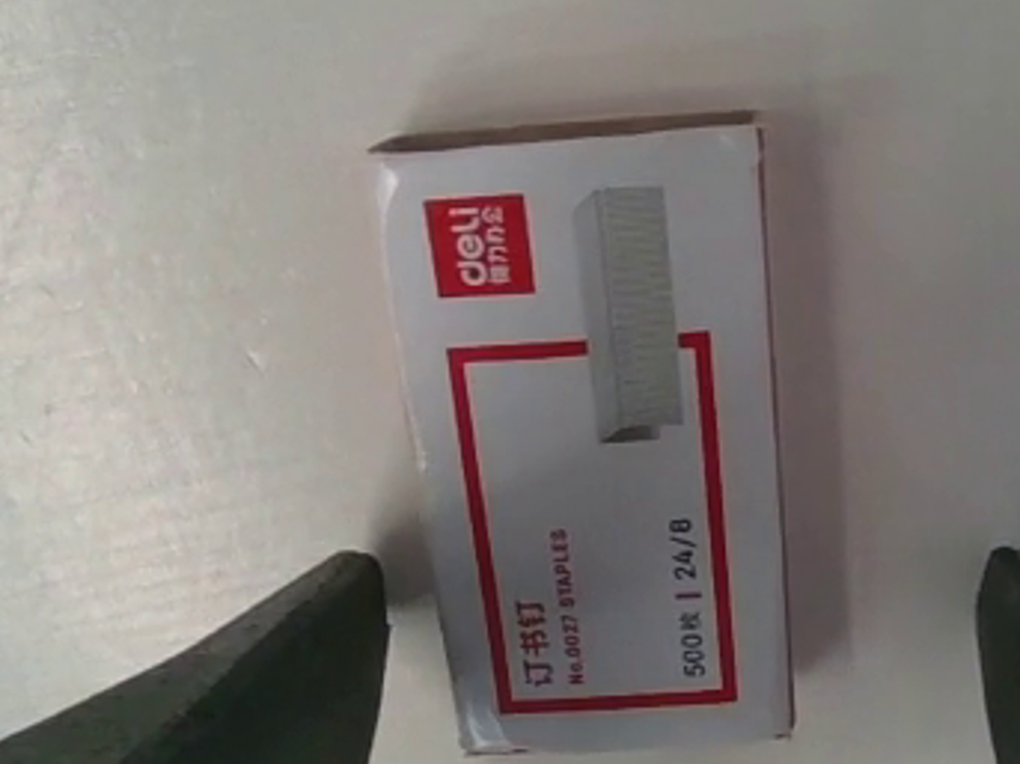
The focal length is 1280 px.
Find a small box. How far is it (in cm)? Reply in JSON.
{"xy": [575, 233], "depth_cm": 12.5}
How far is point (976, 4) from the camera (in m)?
0.129
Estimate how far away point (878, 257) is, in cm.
13.8
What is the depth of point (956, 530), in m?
0.149
